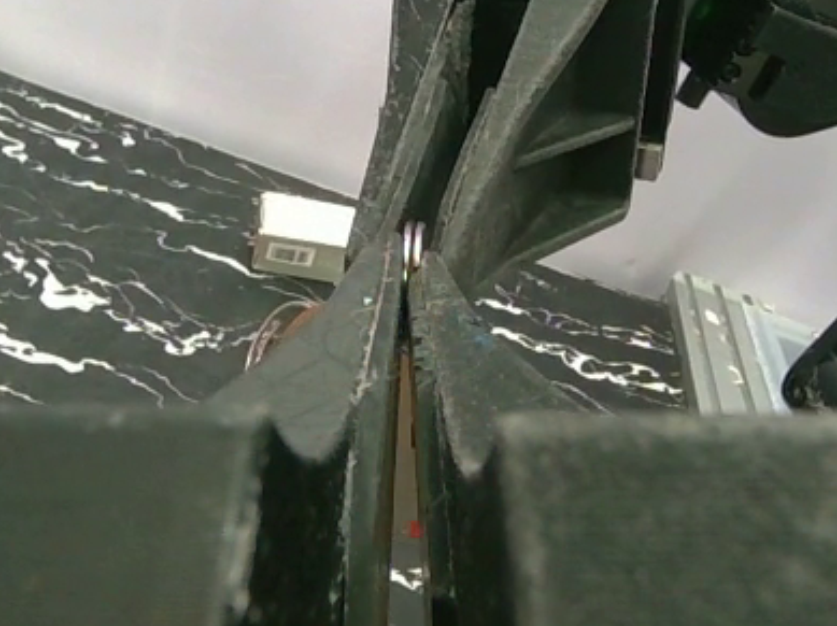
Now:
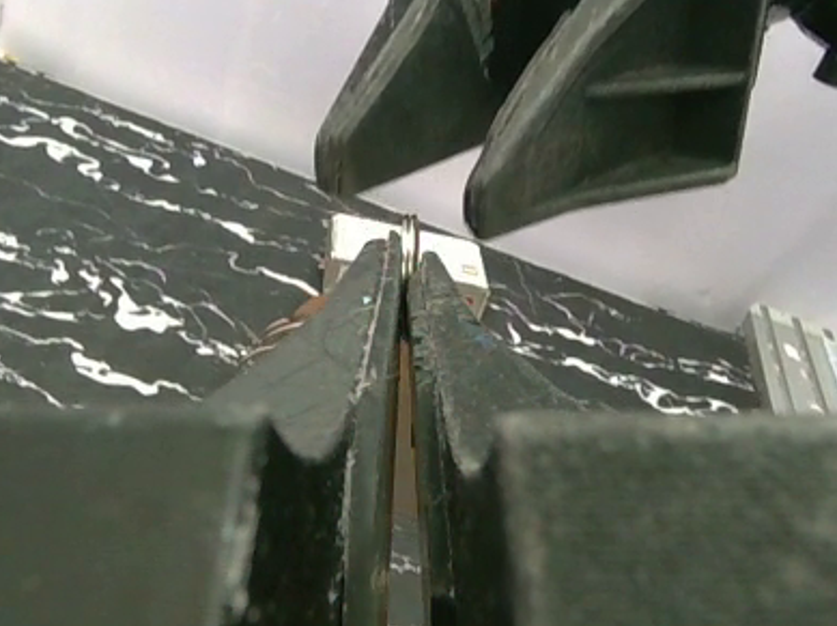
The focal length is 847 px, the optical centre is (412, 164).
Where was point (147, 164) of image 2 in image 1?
[74, 145]
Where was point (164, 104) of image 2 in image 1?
[92, 85]
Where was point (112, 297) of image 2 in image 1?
[38, 278]
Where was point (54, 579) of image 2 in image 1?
on the gripper
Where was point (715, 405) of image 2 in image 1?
[636, 369]
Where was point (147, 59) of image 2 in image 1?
[74, 39]
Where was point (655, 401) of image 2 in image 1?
[578, 366]
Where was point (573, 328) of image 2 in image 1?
[500, 298]
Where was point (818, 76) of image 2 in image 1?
moved
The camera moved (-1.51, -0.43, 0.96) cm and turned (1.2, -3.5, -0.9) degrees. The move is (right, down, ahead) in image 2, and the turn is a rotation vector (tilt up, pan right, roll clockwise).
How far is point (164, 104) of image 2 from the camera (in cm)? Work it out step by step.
Match in image 1: (92, 85)
Lens distortion: small
With the camera's turn undone = (92, 85) rotated by (-1.2, 3.5, 0.9) degrees = (151, 100)
Parallax in x = 151 − 164 = -13 px
Pixels from centre = 151 − 412 = -261 px
Depth = (focal length × move right − pixels from centre × move ahead) / parallax = (847 × (-1.51) − (-261) × 0.96) / (-13) = (-1278.97 − (-250.56)) / (-13) = -1028.41 / (-13) = 79.1 cm
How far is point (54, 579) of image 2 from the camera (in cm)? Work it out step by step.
Match in image 1: it moves with the camera, so can't triangulate
Depth ≈ 3.0 cm
